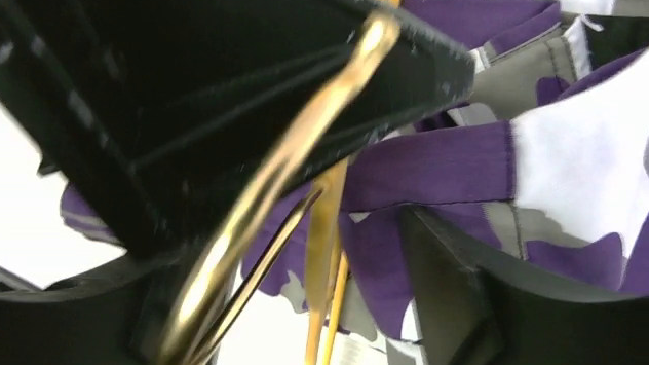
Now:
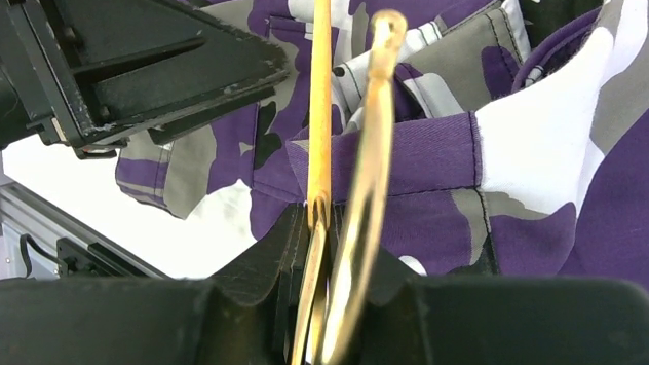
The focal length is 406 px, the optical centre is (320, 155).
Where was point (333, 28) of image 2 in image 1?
hidden
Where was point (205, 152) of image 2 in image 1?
hidden
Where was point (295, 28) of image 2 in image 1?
hidden
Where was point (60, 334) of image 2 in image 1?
on the gripper
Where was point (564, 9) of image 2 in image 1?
[627, 41]
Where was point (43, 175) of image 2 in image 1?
out of view
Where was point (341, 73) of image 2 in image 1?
hidden
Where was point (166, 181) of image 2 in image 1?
hidden
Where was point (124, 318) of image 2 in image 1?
on the gripper
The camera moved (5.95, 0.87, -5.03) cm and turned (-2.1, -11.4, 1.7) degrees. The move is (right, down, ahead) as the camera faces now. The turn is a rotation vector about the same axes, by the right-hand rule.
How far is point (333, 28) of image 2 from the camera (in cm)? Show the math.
In image 1: hidden, so can't triangulate
Depth ≈ 26.9 cm
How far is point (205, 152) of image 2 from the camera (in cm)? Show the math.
In image 1: hidden, so can't triangulate
Depth ≈ 32.6 cm
